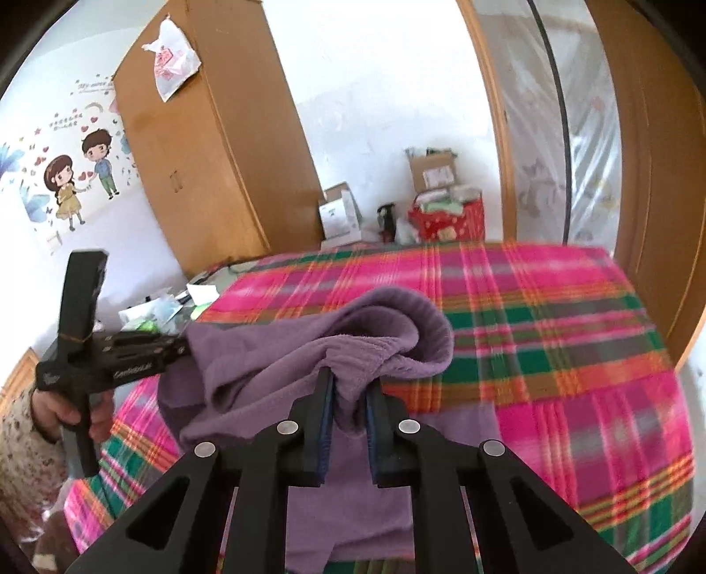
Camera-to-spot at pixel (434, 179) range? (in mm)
around 1055 millimeters
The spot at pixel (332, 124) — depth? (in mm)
around 1184 millimeters
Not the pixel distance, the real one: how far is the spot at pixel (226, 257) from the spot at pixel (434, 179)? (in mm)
around 1040 millimeters
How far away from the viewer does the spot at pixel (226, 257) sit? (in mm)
around 1233 millimeters
